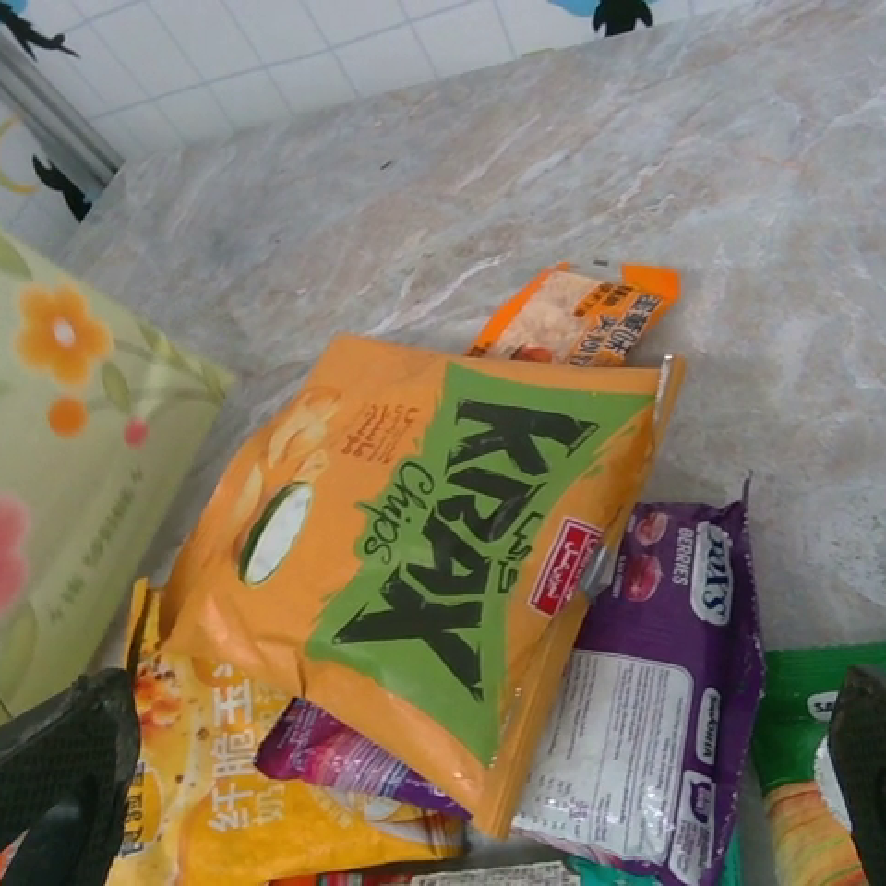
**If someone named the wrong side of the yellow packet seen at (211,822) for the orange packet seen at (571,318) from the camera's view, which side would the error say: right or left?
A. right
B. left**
B.

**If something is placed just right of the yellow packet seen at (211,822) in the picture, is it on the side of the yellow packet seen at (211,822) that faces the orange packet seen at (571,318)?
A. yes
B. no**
A.

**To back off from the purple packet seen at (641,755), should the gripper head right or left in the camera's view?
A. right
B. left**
B.

